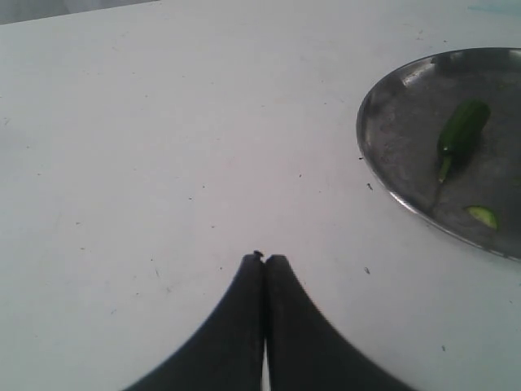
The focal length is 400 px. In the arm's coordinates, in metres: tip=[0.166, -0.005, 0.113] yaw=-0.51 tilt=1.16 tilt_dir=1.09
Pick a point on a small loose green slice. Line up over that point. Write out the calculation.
Small loose green slice: pixel (482, 217)
Where the gripper would land: below the image
Error right in the image ≈ 0.139 m
Error up in the image ≈ 0.112 m
Image right, in the arm's axes = (cos(yaw), sin(yaw)) = (cos(-0.51), sin(-0.51)) = (0.873, -0.488)
Image up, in the arm's axes = (-sin(yaw), cos(yaw)) = (0.488, 0.873)
Move = error right · image right + error up · image up = 0.139 · (0.873, -0.488) + 0.112 · (0.488, 0.873) = (0.176, 0.030) m
Target = tip + move = (0.166, -0.005) + (0.176, 0.030) = (0.342, 0.025) m
Distance to move = √(0.176² + 0.030²) = 0.179 m
Lined up to begin with (within 0.02 m)? 0.179 ≥ 0.02, so no
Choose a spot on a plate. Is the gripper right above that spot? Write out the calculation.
Plate: pixel (399, 138)
Where the gripper would land: below the image
Error right in the image ≈ 0.107 m
Error up in the image ≈ 0.200 m
Image right, in the arm's axes = (cos(yaw), sin(yaw)) = (cos(-0.51), sin(-0.51)) = (0.873, -0.488)
Image up, in the arm's axes = (-sin(yaw), cos(yaw)) = (0.488, 0.873)
Move = error right · image right + error up · image up = 0.107 · (0.873, -0.488) + 0.200 · (0.488, 0.873) = (0.191, 0.122) m
Target = tip + move = (0.166, -0.005) + (0.191, 0.122) = (0.357, 0.117) m
Distance to move = √(0.191² + 0.122²) = 0.227 m
Lined up (within 0.02 m)? 0.227 ≥ 0.02, so no
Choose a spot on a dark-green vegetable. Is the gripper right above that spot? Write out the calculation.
Dark-green vegetable: pixel (461, 130)
Where the gripper would land: below the image
Error right in the image ≈ 0.147 m
Error up in the image ≈ 0.185 m
Image right, in the arm's axes = (cos(yaw), sin(yaw)) = (cos(-0.51), sin(-0.51)) = (0.873, -0.488)
Image up, in the arm's axes = (-sin(yaw), cos(yaw)) = (0.488, 0.873)
Move = error right · image right + error up · image up = 0.147 · (0.873, -0.488) + 0.185 · (0.488, 0.873) = (0.219, 0.090) m
Target = tip + move = (0.166, -0.005) + (0.219, 0.090) = (0.385, 0.085) m
Distance to move = √(0.219² + 0.090²) = 0.237 m
Lined up (within 0.02 m)? 0.237 ≥ 0.02, so no
